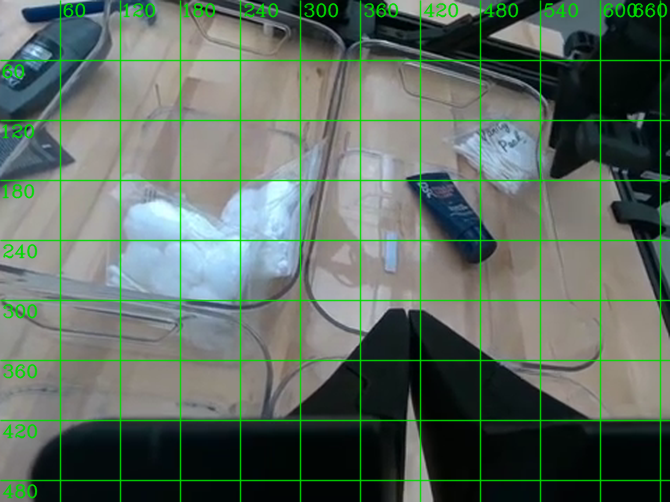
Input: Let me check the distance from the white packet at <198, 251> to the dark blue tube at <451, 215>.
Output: 21.8 cm
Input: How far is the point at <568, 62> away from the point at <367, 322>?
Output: 32.6 cm
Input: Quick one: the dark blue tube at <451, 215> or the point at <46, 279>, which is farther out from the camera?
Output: The dark blue tube at <451, 215>
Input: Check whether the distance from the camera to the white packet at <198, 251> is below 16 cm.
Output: No
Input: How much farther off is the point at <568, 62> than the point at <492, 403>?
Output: 36.4 cm
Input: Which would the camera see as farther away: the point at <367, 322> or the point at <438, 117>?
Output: The point at <438, 117>
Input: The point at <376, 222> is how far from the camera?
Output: 39.3 cm
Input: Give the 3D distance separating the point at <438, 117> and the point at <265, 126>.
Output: 19.0 cm
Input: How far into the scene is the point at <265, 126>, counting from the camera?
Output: 43.2 cm
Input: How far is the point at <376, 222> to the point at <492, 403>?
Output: 33.5 cm
